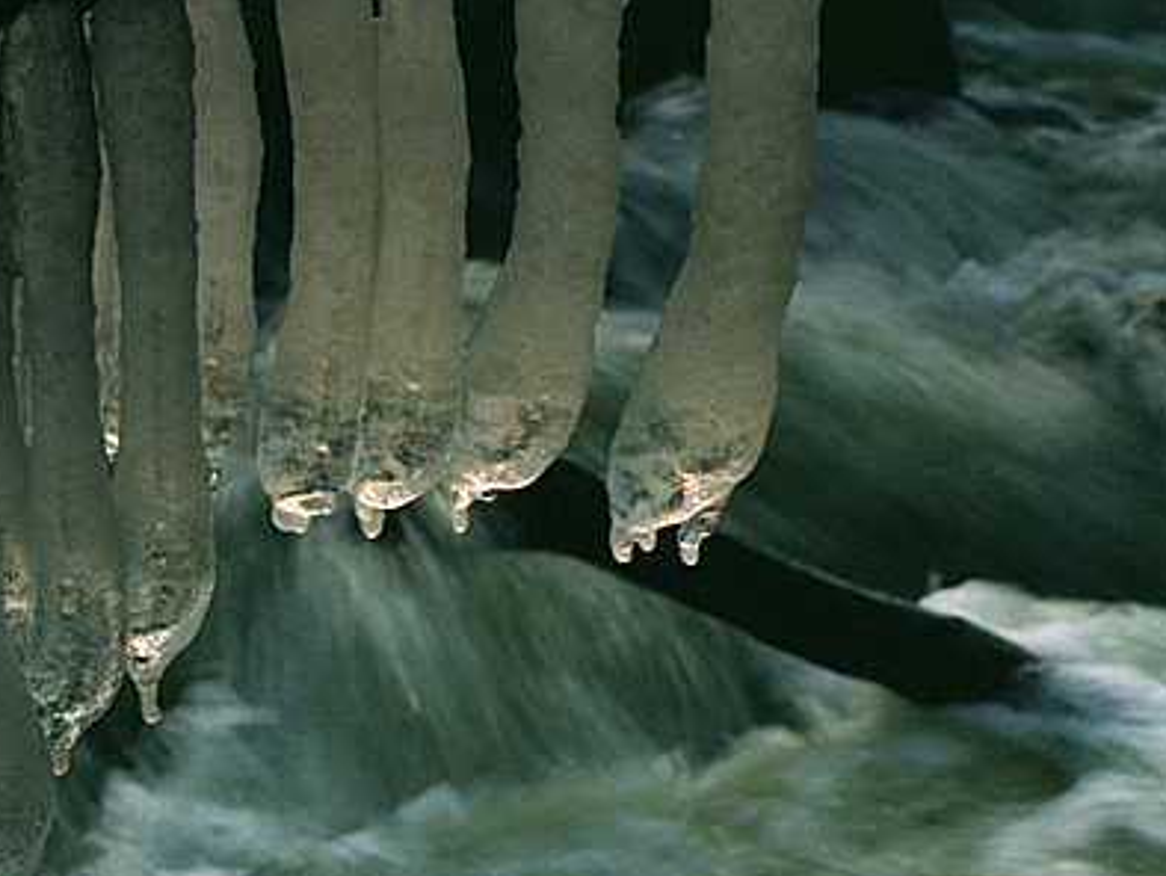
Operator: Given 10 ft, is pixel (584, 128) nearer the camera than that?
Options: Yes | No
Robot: Yes
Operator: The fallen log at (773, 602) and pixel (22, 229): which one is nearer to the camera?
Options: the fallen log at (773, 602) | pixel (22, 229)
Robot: pixel (22, 229)
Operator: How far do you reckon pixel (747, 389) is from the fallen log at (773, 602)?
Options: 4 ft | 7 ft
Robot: 4 ft
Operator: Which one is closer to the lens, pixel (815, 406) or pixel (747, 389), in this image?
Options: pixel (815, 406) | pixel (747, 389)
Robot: pixel (747, 389)
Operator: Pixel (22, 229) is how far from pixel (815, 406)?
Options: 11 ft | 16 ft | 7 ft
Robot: 7 ft
